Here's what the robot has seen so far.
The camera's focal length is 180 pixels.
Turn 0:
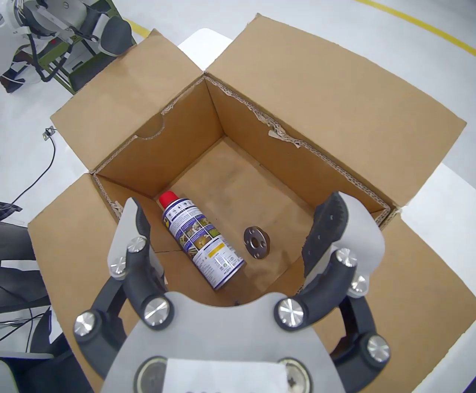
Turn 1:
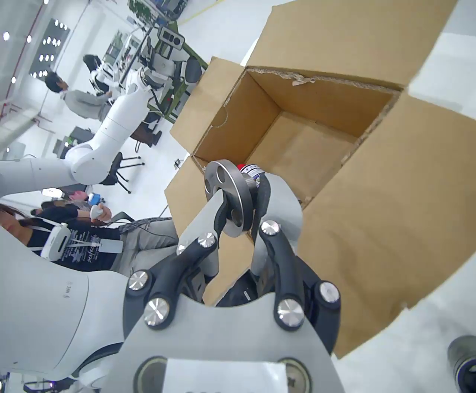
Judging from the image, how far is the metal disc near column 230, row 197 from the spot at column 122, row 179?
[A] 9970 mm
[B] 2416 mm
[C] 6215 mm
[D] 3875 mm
D

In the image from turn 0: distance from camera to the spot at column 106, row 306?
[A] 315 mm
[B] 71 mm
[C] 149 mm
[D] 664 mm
B

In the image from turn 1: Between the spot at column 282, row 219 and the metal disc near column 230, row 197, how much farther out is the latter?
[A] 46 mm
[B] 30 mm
B

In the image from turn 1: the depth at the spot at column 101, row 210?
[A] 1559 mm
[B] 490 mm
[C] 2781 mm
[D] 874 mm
D

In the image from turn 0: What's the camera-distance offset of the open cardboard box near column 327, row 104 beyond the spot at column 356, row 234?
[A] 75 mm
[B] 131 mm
B

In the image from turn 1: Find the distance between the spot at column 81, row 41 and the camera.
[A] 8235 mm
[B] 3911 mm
B

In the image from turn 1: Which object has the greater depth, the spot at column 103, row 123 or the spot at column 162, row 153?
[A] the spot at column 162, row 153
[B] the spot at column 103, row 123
A

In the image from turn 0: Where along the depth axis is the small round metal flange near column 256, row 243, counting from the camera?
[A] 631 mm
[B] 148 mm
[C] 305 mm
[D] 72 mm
C

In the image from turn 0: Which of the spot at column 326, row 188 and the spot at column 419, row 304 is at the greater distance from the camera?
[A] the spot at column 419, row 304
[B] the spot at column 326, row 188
B

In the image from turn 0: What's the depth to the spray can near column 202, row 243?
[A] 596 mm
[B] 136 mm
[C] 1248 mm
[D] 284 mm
D

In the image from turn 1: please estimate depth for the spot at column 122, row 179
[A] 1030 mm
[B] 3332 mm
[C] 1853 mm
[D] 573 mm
B

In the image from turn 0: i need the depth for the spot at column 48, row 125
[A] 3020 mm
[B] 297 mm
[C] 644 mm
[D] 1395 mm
D

